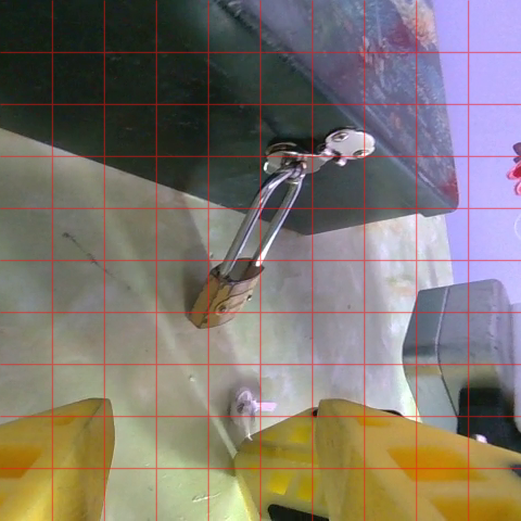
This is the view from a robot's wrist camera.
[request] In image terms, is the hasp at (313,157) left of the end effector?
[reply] No
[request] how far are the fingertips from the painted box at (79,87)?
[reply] 84 mm
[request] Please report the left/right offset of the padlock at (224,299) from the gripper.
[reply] Right by 3 mm
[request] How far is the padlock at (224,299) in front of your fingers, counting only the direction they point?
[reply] 72 mm
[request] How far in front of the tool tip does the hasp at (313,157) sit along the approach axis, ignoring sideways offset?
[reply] 74 mm
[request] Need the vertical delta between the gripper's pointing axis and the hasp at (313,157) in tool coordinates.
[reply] Up by 32 mm
